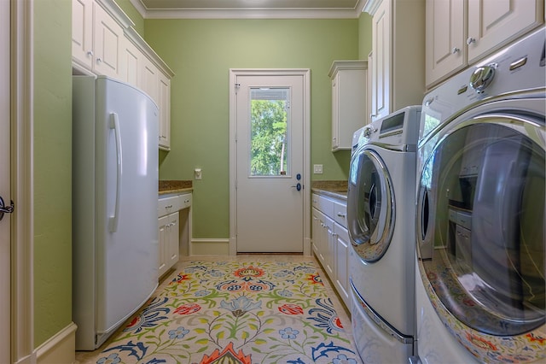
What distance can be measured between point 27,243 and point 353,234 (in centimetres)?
152

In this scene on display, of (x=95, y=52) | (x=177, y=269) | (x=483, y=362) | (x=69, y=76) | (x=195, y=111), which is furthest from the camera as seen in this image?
(x=195, y=111)

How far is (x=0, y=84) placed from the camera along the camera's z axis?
1061mm

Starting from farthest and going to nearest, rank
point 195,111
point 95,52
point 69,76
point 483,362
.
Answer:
point 195,111 → point 95,52 → point 69,76 → point 483,362

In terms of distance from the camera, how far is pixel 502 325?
1.86ft

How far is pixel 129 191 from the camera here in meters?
1.64

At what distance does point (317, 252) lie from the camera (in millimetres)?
2969

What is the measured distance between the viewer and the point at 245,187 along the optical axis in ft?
11.3

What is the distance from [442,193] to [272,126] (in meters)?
2.81

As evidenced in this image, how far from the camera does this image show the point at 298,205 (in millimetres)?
3414

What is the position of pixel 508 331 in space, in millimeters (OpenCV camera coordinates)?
(491, 311, 555)

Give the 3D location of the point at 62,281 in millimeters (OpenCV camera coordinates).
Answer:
(-1081, 511, 1364)

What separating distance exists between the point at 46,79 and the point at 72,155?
0.40 meters

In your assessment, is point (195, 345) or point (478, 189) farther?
point (195, 345)

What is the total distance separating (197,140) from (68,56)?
79.1 inches

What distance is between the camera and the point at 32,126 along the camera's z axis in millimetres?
1167

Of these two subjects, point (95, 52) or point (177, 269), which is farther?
point (177, 269)

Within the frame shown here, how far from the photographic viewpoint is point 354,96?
3016mm

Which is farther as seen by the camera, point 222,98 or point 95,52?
point 222,98

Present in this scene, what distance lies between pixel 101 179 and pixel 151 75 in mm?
1824

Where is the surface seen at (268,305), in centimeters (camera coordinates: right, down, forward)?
(-4, 95, 205)

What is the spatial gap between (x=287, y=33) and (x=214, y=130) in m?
1.53

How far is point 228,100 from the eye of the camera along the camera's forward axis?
11.2ft
